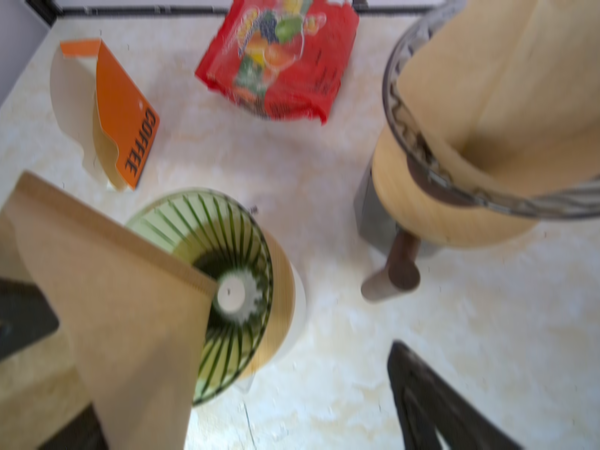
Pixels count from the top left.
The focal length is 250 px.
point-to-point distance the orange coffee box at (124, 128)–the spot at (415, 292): 35.8 centimetres
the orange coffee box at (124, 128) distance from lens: 27.9 centimetres
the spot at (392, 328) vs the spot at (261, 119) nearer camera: the spot at (392, 328)
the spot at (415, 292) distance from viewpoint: 24.8 centimetres
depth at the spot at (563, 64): 12.7 centimetres
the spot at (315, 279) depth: 26.0 centimetres
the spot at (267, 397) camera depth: 23.7 centimetres
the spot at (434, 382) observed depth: 7.7 centimetres
